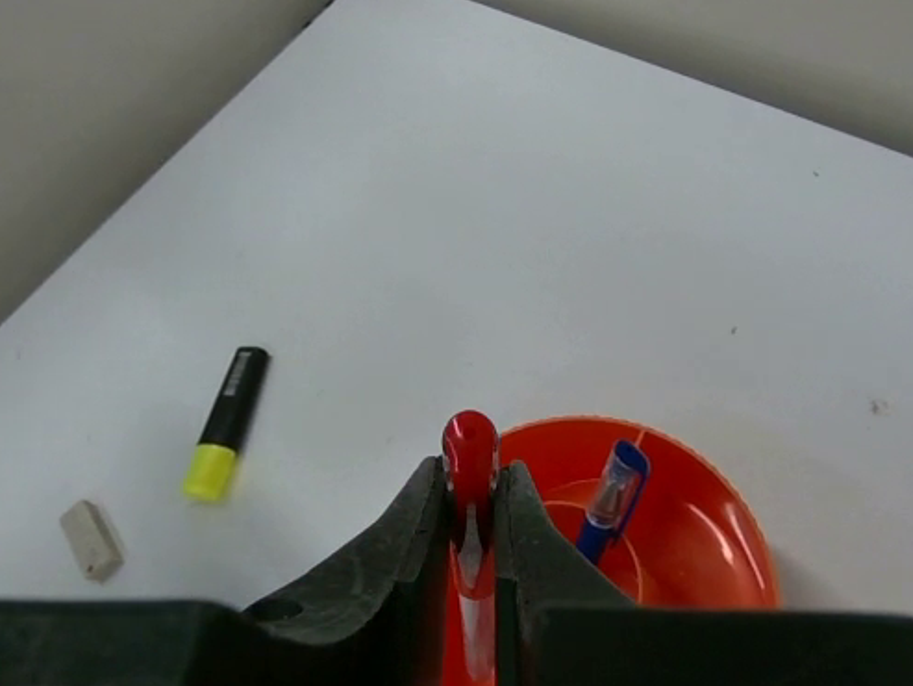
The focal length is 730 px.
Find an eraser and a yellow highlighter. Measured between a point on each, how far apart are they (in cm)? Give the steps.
Eraser: pixel (93, 542), depth ~ 45.3 cm
Yellow highlighter: pixel (210, 477), depth ~ 44.4 cm
Offset across the image ~ 8.9 cm
Depth offset = 45.3 - 44.4 = 0.9 cm
Straight-line distance = sqrt(offset across the image**2 + depth offset**2) = sqrt(8.9**2 + 0.9**2) = 8.9 cm
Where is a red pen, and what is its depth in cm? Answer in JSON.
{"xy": [469, 436], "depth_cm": 12.3}
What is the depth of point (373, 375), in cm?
45.7
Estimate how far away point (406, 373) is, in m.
0.449
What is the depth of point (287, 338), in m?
0.492
